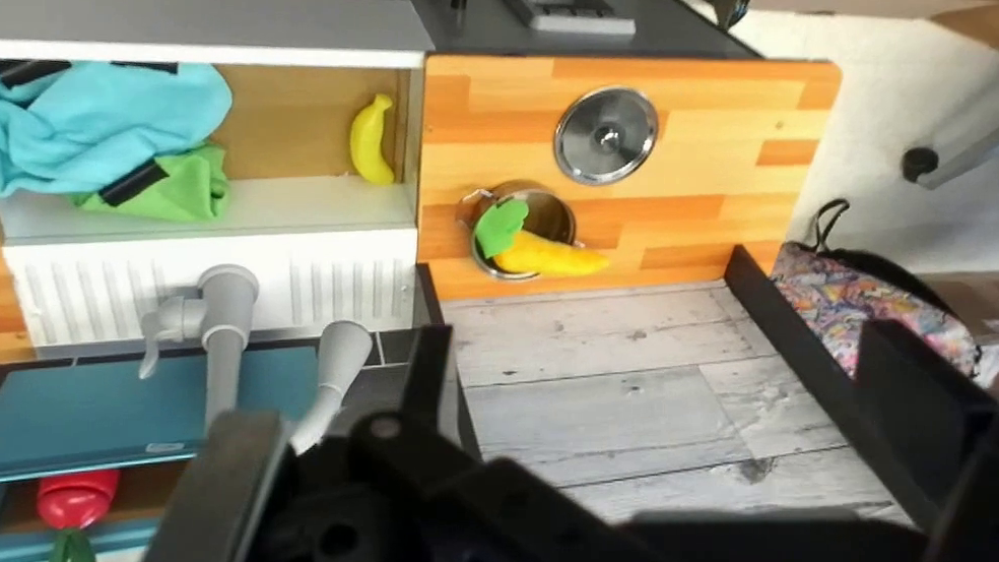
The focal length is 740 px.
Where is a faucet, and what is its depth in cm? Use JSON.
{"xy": [211, 318], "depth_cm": 59.2}
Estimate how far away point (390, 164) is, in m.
0.708
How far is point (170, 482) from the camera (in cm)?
56.3
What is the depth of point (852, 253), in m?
1.679
